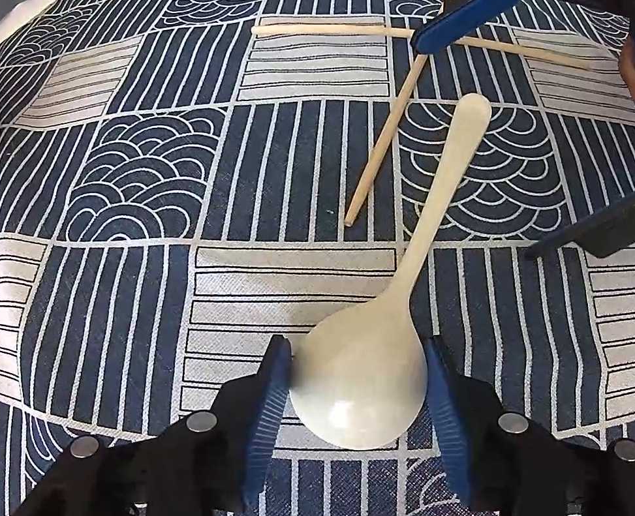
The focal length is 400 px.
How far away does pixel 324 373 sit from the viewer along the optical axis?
0.112 m

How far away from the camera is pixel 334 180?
0.155 meters

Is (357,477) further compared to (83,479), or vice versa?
(357,477)

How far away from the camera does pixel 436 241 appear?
142mm

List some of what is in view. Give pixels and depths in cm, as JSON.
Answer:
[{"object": "tablecloth", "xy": [108, 241], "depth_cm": 15.2}, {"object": "white spoon", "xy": [363, 384], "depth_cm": 10.9}]

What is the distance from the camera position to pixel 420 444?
115mm

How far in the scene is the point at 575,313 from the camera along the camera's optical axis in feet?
0.413

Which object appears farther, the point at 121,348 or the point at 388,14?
the point at 388,14

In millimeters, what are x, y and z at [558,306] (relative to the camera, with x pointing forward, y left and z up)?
(128, -88, -19)

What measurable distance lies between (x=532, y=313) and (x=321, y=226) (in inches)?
3.30

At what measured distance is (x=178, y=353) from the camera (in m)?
0.132

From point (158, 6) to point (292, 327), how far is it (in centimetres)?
24.4

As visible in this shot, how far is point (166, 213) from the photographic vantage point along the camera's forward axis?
15.5 centimetres

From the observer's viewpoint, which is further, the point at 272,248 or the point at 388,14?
the point at 388,14

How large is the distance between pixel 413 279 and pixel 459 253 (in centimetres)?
2.5

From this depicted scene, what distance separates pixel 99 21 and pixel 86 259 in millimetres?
203

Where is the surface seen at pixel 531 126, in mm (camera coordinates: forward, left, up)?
(160, -98, 61)

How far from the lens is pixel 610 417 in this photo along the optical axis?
0.109 m
